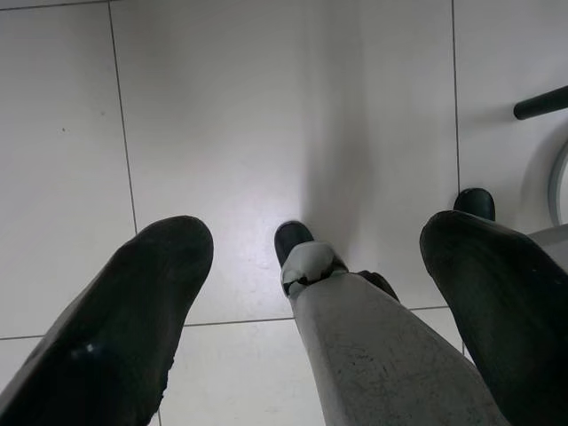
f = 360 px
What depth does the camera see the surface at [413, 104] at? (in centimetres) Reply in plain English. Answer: Measured from the camera, the surface at [413, 104] is 60.8 centimetres away.
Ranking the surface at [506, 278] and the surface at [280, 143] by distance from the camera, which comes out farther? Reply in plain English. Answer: Of the pair the surface at [506, 278] and the surface at [280, 143], the one farther out is the surface at [280, 143].
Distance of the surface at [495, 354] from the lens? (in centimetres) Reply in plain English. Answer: The surface at [495, 354] sits 7.1 centimetres from the camera.
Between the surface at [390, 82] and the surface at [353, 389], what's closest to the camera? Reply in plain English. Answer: In the depth comparison of the surface at [390, 82] and the surface at [353, 389], the closer one is the surface at [353, 389].
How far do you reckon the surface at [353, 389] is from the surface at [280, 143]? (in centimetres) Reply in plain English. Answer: Straight-line distance, the surface at [353, 389] to the surface at [280, 143]: 52.2 centimetres.
